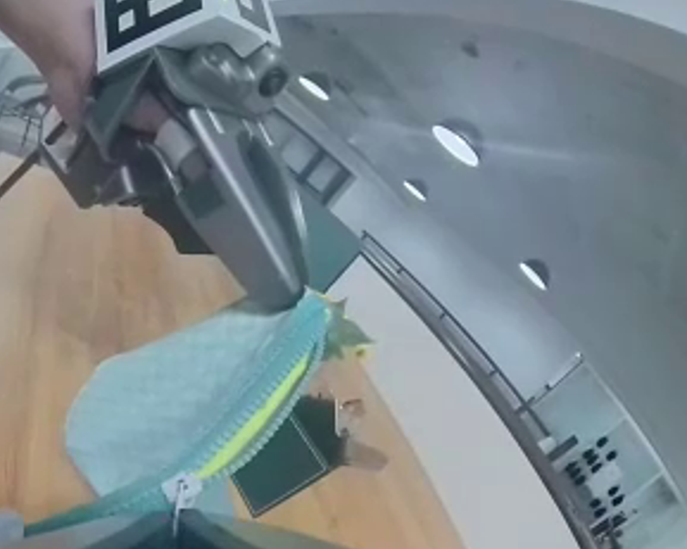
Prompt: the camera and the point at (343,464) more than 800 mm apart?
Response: no

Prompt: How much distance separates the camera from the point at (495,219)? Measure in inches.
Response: 204.3 in, roughly.

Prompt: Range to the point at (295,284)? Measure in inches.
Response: It's roughly 7.0 in from the lens.

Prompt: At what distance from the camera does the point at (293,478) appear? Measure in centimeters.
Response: Maybe 33.4 cm.

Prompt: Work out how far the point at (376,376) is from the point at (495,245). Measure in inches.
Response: It's about 186.2 in.

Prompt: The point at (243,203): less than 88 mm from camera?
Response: no

